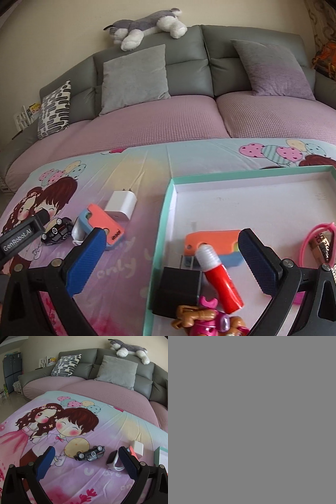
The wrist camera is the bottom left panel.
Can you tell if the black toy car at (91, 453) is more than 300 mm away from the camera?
Nope.

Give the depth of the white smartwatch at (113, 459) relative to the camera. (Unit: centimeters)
15.0 cm.

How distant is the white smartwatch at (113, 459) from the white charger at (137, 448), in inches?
3.3 in.

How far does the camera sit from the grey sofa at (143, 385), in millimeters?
634 mm.

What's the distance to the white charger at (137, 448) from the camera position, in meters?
0.168 m.

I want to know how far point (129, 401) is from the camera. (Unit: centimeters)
43.1 cm.

